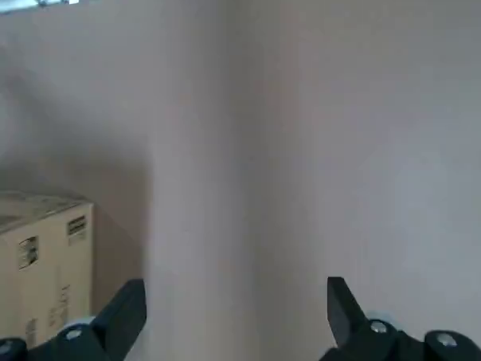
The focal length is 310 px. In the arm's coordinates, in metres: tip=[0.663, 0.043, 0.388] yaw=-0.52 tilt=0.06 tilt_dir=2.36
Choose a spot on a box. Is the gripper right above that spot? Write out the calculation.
Box: pixel (44, 229)
Going straight down, the gripper lands at: (263, 180)
Error right in the picture ~ -0.317 m
Error up in the picture ~ -0.058 m
Picture right, in the arm's axes = (cos(yaw), sin(yaw)) = (cos(-0.52), sin(-0.52)) = (0.868, -0.497)
Picture up, in the arm's axes = (-sin(yaw), cos(yaw)) = (0.497, 0.868)
Move = error right * picture right + error up * picture up = -0.317 * (0.868, -0.497) + (-0.058) * (0.497, 0.868) = (-0.304, 0.107) m
Target = tip + move = (0.663, 0.043) + (-0.304, 0.107) = (0.359, 0.150) m
Distance to move = sqrt((-0.304)**2 + 0.107**2) = 0.322 m
Lined up (within 0.02 m)? 0.322 >= 0.02, so no
